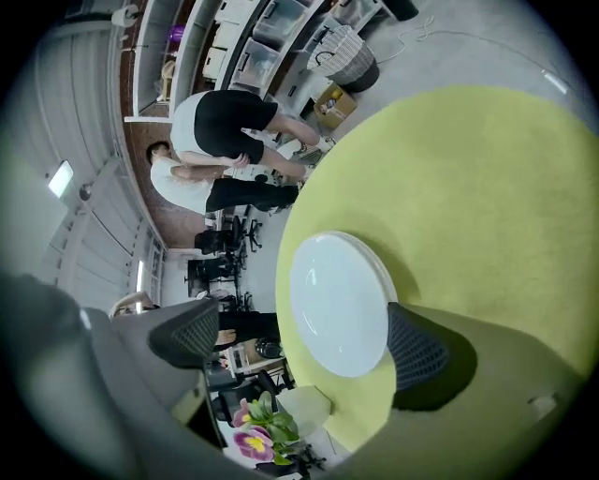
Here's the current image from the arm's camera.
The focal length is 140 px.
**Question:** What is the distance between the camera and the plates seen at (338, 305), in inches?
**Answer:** 4.8 in

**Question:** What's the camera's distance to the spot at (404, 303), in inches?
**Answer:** 3.3 in

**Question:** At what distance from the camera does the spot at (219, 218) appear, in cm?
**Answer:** 262.6 cm

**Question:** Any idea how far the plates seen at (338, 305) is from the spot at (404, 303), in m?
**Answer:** 0.057 m

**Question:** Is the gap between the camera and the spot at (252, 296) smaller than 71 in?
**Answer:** no

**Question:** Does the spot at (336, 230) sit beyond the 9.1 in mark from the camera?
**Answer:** no

